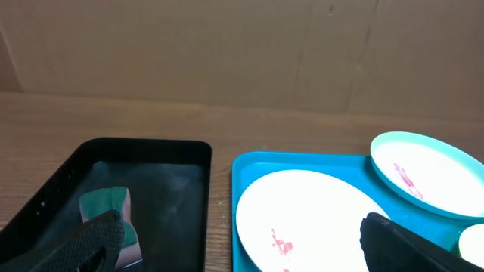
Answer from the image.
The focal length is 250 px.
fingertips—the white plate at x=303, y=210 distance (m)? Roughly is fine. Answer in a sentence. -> The white plate at x=303, y=210 lies roughly 0.25 m from the fingertips.
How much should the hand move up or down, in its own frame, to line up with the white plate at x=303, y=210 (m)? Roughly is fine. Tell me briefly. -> It's 0.16 m down.
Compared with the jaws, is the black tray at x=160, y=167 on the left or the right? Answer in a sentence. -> With the gripper as reference, the black tray at x=160, y=167 sits to the left.
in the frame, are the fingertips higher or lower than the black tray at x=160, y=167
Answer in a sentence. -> The fingertips are lower in the frame.
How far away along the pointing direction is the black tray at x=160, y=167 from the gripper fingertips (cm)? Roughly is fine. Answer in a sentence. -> The axial distance from the jaws to the black tray at x=160, y=167 is 25 cm.
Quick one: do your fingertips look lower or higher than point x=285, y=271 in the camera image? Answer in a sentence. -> In the camera image, the fingertips appear higher than point x=285, y=271.
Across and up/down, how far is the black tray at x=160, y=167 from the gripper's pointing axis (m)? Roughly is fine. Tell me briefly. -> Move the gripper 0.13 m left and 0.14 m down.
